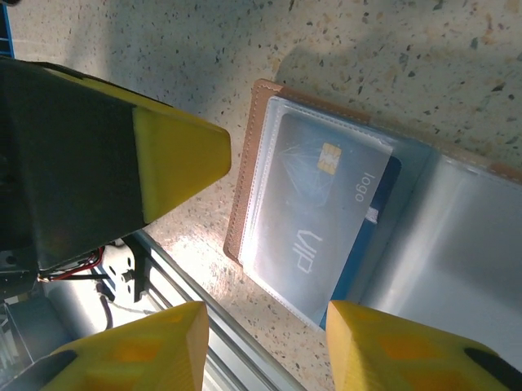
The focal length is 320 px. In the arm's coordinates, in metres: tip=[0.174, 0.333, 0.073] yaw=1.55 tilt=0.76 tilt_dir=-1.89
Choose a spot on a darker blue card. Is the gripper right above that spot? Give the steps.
Darker blue card: at (352, 265)
Going straight down, the gripper lands at: (348, 261)
Error right in the image: about 0.001 m
Error up in the image: about -0.002 m
Image right, in the arm's axes = (cos(yaw), sin(yaw)) = (cos(1.55), sin(1.55)) = (0.021, 1.000)
Image up, in the arm's axes = (-sin(yaw), cos(yaw)) = (-1.000, 0.021)
Move = error right * image right + error up * image up = 0.001 * (0.021, 1.000) + (-0.002) * (-1.000, 0.021) = (0.002, 0.001) m
New position = tip + move = (0.174, 0.333) + (0.002, 0.001) = (0.176, 0.334) m
Distance to move = sqrt(0.002^2 + 0.001^2) = 0.002 m
Lined up (within 0.02 m)? 0.002 < 0.02, so yes
